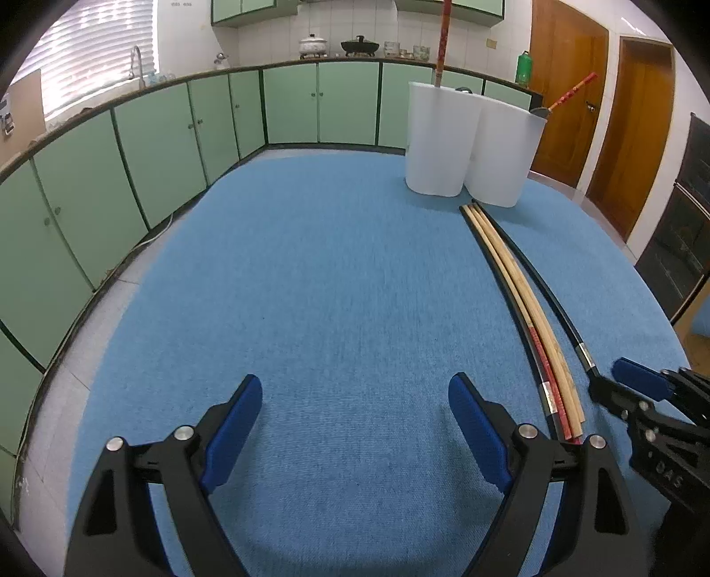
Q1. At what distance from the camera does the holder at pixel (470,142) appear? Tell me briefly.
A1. 22.3cm or so.

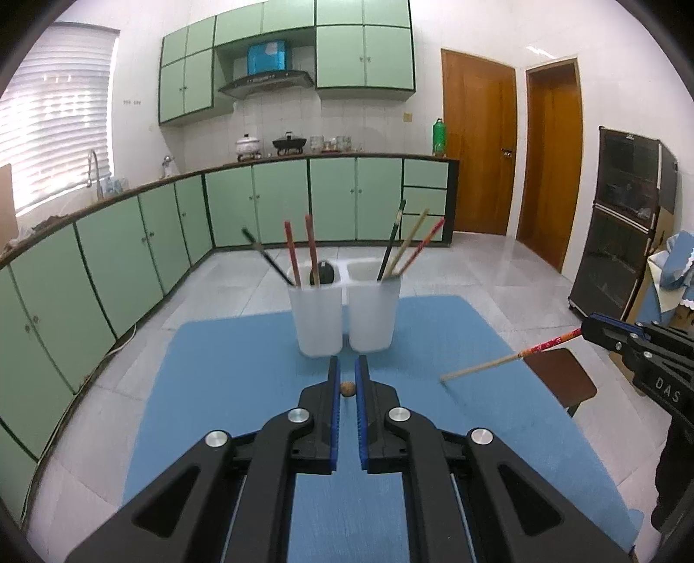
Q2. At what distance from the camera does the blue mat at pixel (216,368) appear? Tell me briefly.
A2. 35.1cm or so.

